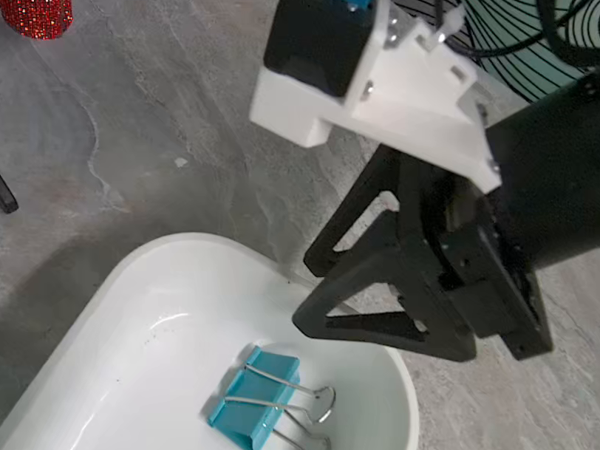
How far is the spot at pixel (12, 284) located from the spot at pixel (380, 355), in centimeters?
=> 20.8 cm.
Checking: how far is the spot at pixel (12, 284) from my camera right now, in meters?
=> 0.273 m.
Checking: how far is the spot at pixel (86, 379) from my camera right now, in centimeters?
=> 23.5 cm.
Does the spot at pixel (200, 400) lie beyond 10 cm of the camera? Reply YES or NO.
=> YES.
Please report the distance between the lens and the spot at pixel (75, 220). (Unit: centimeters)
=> 30.5 cm.
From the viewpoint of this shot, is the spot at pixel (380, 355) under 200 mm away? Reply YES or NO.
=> NO.
